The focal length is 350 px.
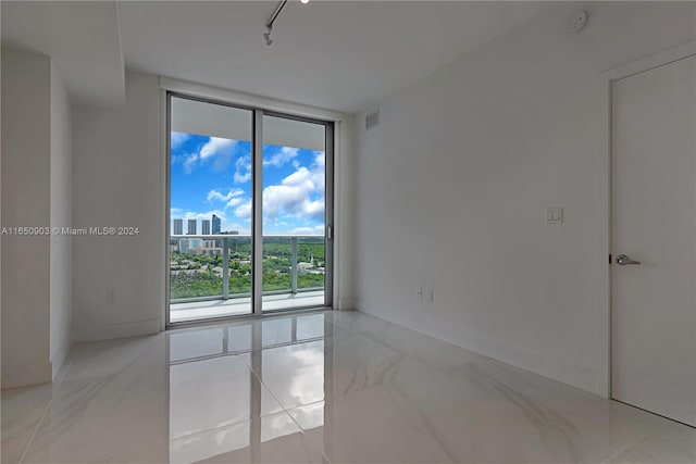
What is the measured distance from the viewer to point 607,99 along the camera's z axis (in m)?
2.28

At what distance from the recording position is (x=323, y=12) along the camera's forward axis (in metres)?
2.57

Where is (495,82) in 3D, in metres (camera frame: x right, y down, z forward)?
(1.24, -1.26, 2.97)

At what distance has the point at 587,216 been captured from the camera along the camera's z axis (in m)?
2.38

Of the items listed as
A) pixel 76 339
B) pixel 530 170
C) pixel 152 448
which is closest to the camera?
pixel 152 448

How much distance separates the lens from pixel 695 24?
6.33 feet

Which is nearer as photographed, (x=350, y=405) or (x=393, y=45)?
(x=350, y=405)

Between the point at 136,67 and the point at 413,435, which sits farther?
the point at 136,67

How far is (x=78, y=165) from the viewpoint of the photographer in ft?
11.0

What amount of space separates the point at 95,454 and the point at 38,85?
2.38 meters

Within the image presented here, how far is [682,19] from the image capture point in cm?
197

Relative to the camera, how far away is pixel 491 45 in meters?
2.99

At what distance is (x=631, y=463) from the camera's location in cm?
162

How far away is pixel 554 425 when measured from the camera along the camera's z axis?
1.94 m

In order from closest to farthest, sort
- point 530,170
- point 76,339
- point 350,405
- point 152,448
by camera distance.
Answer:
point 152,448 → point 350,405 → point 530,170 → point 76,339

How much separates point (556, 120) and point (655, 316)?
1.42m

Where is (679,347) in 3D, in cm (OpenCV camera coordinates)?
(187, 65, 200)

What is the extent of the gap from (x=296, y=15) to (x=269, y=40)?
0.32m

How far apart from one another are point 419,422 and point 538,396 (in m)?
0.90

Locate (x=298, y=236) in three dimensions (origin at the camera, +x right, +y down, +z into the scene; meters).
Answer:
(-0.69, 0.06, 4.91)

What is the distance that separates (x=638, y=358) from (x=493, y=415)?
994 millimetres

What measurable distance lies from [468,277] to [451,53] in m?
2.03

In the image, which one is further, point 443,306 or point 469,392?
point 443,306
